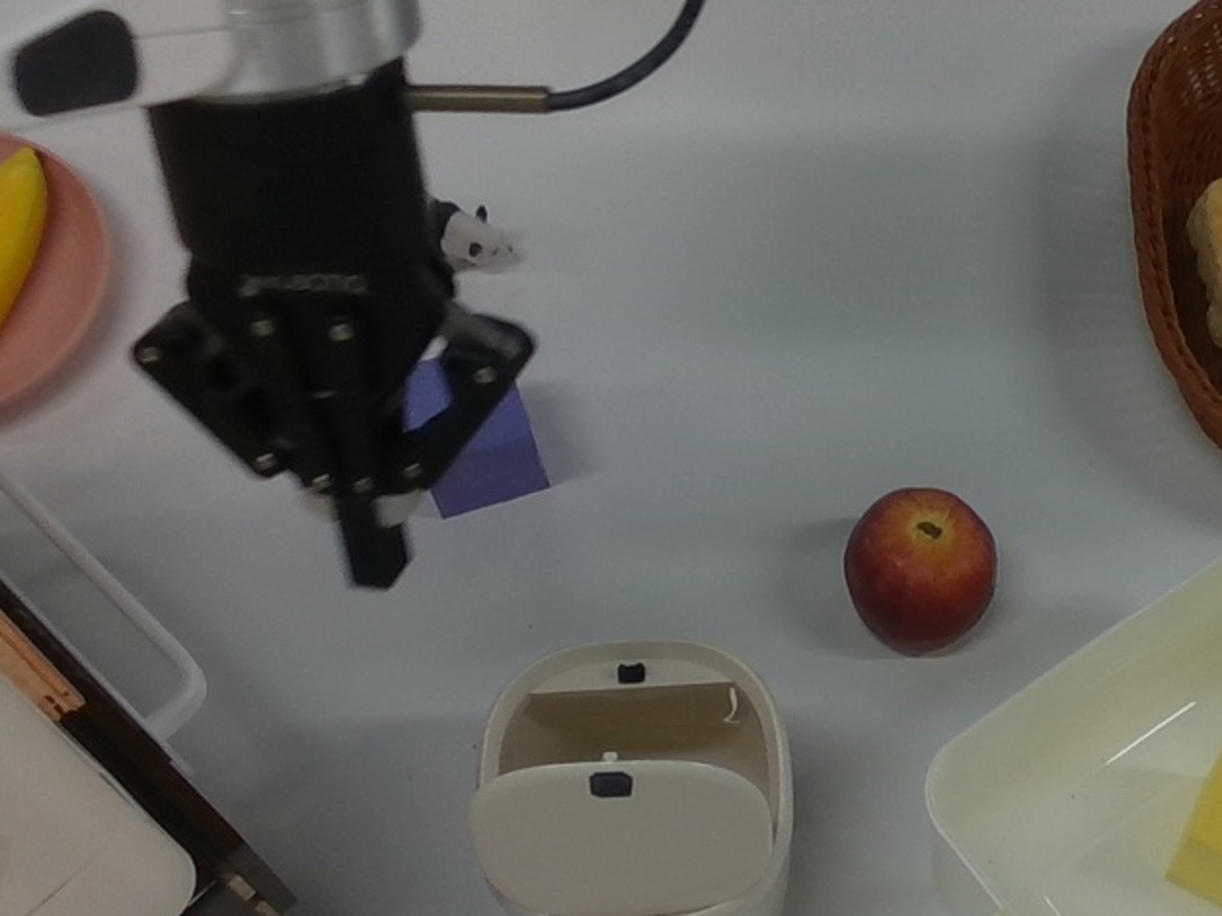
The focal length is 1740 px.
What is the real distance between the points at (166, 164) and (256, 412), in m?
0.109
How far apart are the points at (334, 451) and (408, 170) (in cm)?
10.4
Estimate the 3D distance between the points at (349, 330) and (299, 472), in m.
0.071
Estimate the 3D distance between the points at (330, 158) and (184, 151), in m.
0.040
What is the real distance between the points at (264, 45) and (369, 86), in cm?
5.8
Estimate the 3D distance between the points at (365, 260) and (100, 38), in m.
0.093
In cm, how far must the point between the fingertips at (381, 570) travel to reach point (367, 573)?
1.0
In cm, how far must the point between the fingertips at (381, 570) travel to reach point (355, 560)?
1.6
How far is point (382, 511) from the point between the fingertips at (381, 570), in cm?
3.1
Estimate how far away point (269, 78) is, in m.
0.460
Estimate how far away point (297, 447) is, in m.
0.563
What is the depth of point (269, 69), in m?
0.459
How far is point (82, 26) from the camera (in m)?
0.435
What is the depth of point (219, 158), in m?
0.479
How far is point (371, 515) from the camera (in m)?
0.576
